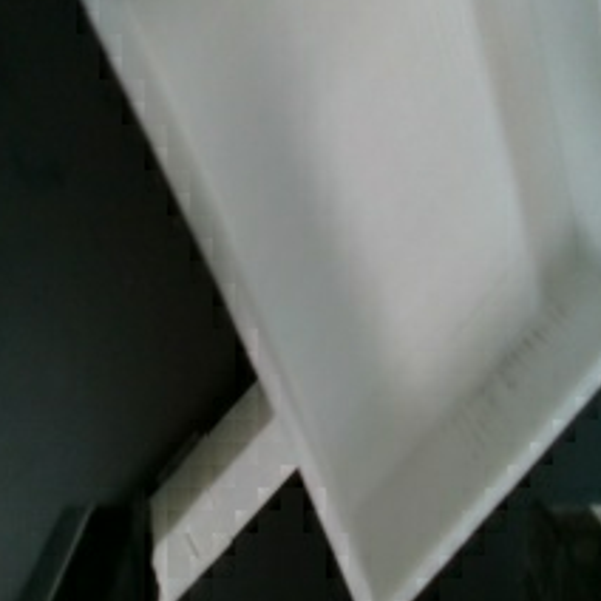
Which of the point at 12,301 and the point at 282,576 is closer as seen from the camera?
the point at 12,301

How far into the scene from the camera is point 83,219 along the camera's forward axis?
0.671 feet

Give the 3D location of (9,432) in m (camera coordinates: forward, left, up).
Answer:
(0.216, 0.138, -0.035)

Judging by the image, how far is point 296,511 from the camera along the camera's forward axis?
255 mm

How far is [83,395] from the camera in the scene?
0.22 meters

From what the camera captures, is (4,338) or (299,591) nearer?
(4,338)

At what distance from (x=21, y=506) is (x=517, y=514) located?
0.943ft

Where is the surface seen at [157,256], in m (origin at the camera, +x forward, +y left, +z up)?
(0.214, 0.068, 0.012)

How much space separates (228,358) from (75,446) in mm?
78

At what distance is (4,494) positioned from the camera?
0.725 feet

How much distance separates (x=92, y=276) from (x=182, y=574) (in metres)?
0.09

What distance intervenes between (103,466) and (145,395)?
3.0 cm

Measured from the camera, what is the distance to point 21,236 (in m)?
0.20

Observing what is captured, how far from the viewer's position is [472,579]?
0.29 meters

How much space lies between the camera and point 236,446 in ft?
0.71

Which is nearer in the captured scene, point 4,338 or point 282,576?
point 4,338

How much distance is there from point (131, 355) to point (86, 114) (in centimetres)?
6.6

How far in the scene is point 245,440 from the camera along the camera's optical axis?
216 mm

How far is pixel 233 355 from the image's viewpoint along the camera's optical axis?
0.23m

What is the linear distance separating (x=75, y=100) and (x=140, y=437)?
0.10 m

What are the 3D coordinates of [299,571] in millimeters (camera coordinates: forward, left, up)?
(263, 1, -90)
